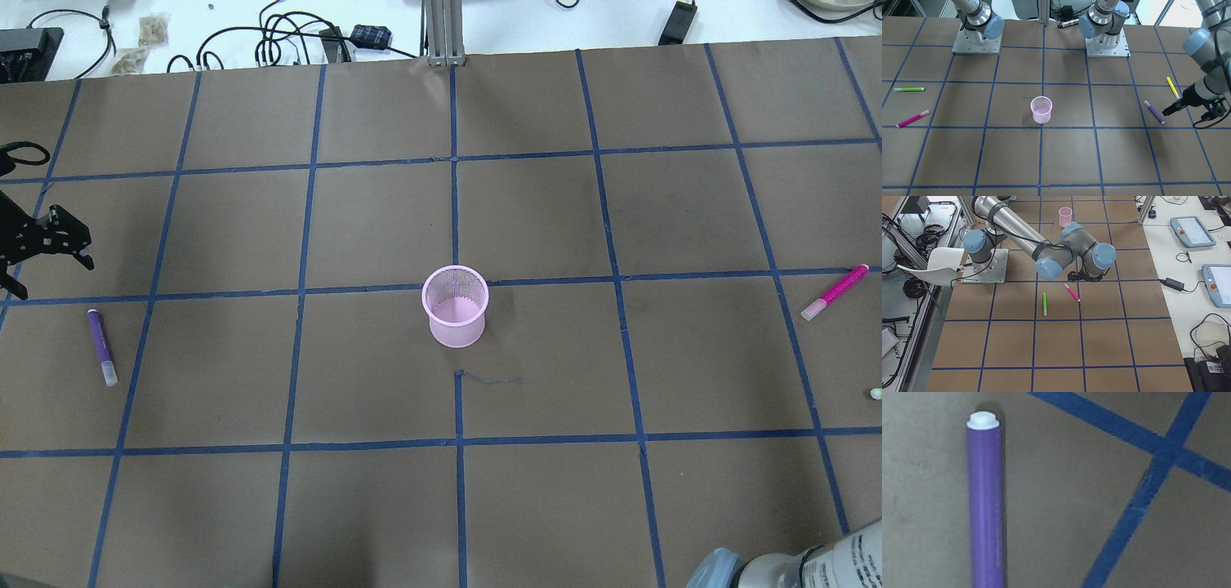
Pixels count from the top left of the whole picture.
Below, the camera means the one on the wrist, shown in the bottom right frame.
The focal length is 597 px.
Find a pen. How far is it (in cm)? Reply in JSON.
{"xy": [984, 543], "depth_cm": 28.9}
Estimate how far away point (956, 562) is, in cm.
30.3
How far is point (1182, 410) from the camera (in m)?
0.283
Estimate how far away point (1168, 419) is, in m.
0.284
